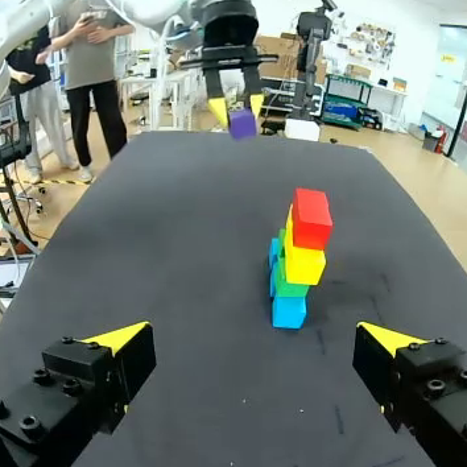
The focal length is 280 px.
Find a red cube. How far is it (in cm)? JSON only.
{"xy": [310, 215], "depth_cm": 24.8}
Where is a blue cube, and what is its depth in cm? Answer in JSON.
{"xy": [289, 310], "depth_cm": 27.5}
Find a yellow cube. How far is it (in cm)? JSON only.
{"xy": [304, 264], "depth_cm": 24.8}
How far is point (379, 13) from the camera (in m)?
3.21
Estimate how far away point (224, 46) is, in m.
0.31
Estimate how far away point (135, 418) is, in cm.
18.2
